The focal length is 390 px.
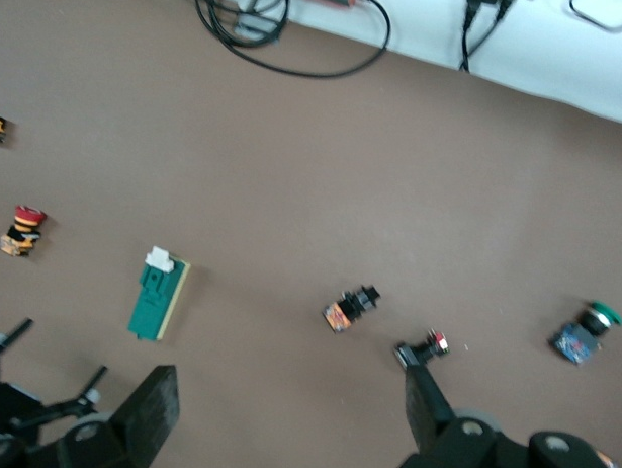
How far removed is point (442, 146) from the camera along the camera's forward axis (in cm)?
54.2

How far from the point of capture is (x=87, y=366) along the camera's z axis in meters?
0.598

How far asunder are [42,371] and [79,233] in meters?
0.220

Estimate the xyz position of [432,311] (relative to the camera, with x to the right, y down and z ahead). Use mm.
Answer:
(164, 104, 524)

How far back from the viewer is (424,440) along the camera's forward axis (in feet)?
0.388

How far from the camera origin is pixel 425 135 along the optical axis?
1.796ft

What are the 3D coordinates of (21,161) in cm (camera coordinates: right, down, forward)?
(-48.2, -12.0, 65.4)

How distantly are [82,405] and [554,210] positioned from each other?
0.688 metres

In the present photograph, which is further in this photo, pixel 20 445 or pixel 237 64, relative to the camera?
pixel 237 64

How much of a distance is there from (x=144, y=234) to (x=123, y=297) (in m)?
0.100

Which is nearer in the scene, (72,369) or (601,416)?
(601,416)

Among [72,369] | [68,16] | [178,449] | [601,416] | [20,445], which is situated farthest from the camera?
[68,16]

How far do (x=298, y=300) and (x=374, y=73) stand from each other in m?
0.346

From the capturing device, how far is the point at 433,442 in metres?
0.102

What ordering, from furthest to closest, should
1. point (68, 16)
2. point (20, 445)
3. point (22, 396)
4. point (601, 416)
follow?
1. point (68, 16)
2. point (22, 396)
3. point (601, 416)
4. point (20, 445)

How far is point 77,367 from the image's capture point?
0.601 meters

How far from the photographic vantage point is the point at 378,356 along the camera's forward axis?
1.737 feet

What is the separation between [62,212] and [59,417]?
30.9 cm

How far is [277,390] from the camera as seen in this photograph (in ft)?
1.797

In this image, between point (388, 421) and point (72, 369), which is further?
point (72, 369)

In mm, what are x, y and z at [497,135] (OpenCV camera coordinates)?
(256, -135, 531)

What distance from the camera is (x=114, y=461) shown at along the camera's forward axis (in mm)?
86

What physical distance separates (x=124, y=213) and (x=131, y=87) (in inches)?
8.06
